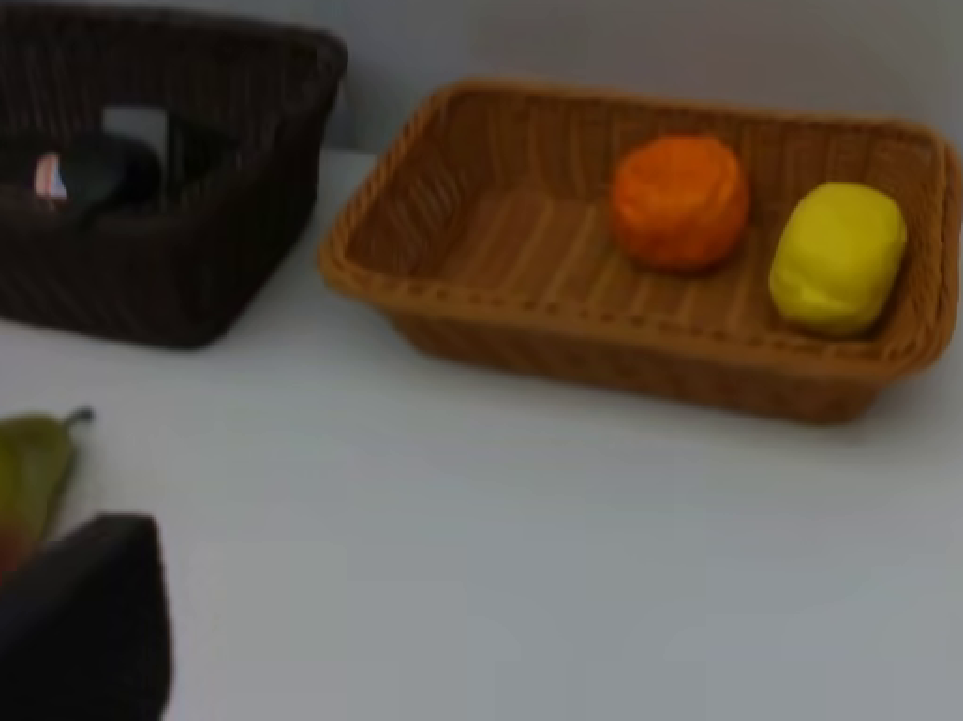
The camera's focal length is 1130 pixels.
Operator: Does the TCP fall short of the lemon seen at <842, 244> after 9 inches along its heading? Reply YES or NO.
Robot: YES.
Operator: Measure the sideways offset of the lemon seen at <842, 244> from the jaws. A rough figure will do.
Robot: About 0.12 meters to the right.
